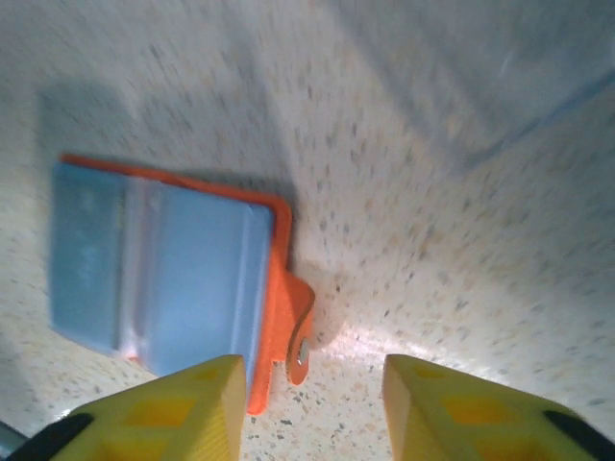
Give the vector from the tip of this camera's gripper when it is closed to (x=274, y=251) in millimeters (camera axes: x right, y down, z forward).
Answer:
(-16, -28, 63)

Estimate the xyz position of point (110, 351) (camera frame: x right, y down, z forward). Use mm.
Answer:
(-104, 61, 196)

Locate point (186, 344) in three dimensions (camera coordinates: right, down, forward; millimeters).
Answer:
(-57, 51, 175)

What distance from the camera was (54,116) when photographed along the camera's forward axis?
20.5 cm

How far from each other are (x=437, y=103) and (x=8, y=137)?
24.1 cm

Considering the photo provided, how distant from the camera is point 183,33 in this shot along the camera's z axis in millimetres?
168

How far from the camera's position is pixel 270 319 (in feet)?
0.533

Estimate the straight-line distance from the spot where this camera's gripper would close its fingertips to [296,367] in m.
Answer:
0.070

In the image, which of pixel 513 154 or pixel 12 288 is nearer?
pixel 513 154

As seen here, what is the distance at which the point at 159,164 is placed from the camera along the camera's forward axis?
0.600 feet

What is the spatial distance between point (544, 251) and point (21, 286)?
0.285 m

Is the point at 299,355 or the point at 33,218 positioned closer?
the point at 299,355

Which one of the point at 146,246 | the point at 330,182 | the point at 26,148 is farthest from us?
the point at 26,148

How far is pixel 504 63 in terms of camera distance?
12.5 centimetres

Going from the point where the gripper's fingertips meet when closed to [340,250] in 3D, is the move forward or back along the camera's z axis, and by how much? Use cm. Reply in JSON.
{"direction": "forward", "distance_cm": 6.2}

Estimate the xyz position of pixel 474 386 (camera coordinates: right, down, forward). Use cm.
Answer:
(3.2, 2.9, 7.2)

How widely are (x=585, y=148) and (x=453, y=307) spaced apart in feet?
0.227

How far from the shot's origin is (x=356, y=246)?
152 millimetres

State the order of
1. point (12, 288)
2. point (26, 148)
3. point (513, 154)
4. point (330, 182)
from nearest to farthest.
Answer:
point (513, 154)
point (330, 182)
point (26, 148)
point (12, 288)

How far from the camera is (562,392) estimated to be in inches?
5.20

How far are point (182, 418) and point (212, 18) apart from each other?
0.158 meters

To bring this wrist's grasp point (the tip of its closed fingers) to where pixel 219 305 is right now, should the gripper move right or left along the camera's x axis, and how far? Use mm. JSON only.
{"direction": "left", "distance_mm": 40}

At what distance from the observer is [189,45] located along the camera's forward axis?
0.550 ft

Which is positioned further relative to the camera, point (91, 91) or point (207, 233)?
point (91, 91)

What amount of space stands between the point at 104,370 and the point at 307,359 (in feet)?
0.433

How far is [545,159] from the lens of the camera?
0.408ft

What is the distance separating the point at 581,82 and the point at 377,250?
0.087 metres
